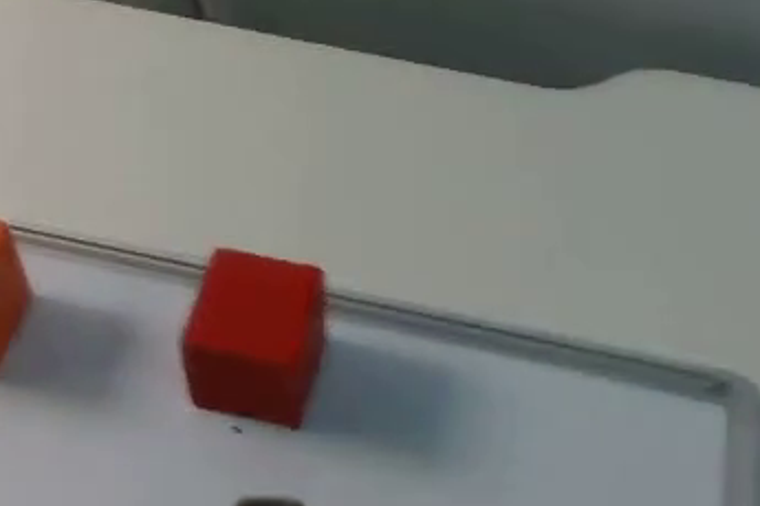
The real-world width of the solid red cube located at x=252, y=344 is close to 57 millimeters.
